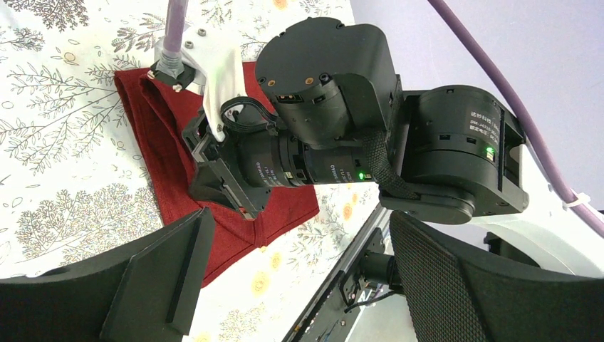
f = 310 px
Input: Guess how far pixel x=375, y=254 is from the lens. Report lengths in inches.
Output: About 25.9 inches from the camera.
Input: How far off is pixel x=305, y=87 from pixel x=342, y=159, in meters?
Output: Best guess: 0.077 meters.
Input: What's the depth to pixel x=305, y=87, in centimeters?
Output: Around 14.8 centimeters.
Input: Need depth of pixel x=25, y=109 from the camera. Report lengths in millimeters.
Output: 240 millimeters or so.
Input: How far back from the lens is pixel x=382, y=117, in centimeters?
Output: Depth: 16.5 centimeters.
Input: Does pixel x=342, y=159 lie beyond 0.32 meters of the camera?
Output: Nope.
